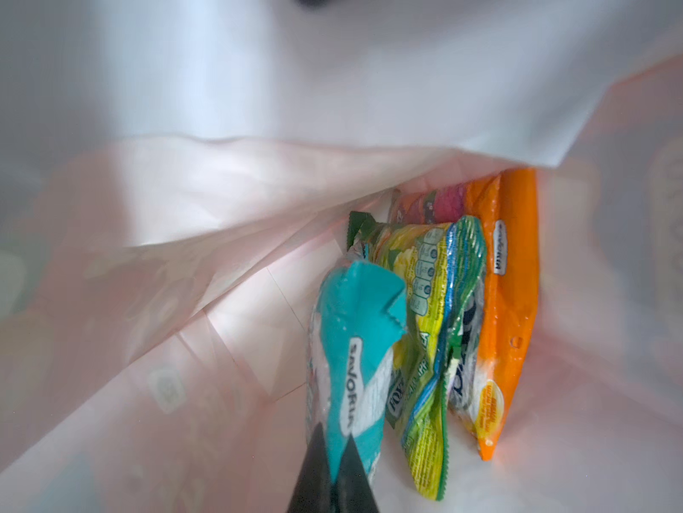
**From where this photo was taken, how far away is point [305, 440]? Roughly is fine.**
22 cm

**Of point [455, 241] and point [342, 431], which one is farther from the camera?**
Point [455, 241]

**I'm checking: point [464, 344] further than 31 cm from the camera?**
No

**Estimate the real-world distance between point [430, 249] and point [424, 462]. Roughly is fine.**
11 cm

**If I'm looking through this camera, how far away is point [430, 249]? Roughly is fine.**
15 cm

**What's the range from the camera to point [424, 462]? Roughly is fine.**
16 cm

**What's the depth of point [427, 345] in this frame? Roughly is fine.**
15 cm

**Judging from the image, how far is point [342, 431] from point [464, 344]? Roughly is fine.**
10 cm

